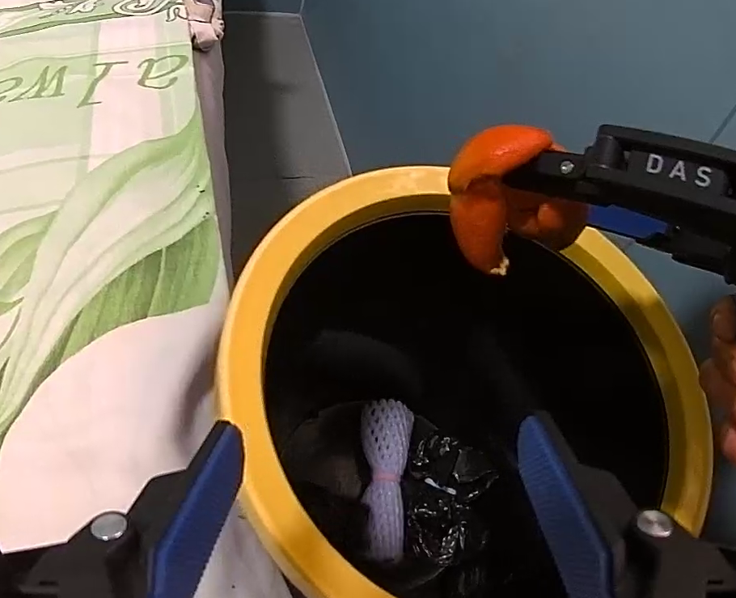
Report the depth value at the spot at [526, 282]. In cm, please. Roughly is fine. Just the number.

33

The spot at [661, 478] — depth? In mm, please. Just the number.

239

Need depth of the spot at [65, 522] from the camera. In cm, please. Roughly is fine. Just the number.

19

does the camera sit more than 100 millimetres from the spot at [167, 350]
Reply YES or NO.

YES

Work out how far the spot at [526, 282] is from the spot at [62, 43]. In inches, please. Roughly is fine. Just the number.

20

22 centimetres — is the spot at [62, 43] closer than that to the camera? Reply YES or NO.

NO

